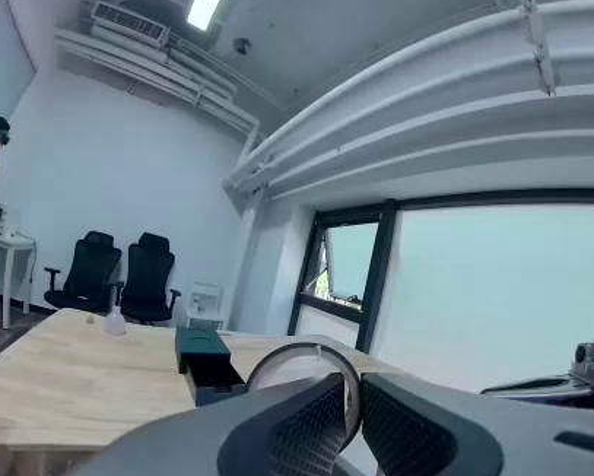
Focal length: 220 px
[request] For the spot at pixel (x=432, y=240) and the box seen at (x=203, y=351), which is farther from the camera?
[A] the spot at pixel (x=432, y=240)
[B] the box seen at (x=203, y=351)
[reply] [A] the spot at pixel (x=432, y=240)
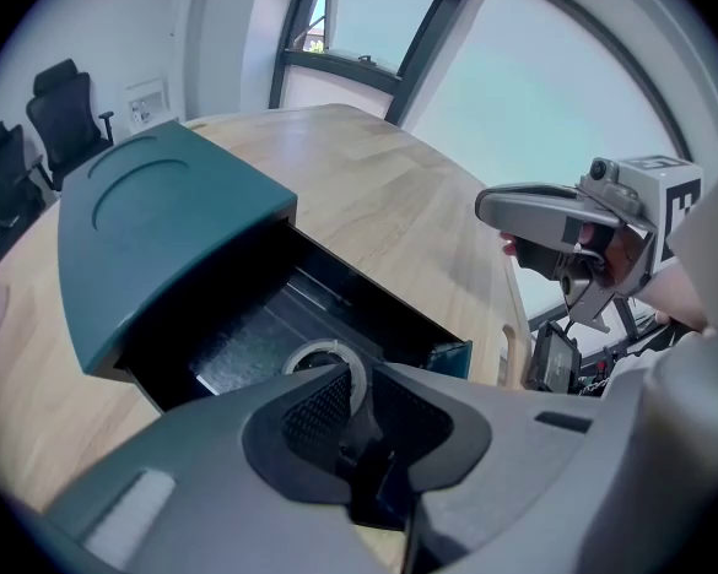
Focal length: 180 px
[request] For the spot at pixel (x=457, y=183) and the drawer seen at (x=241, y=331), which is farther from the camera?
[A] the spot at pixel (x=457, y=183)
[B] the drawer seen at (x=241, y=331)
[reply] [A] the spot at pixel (x=457, y=183)
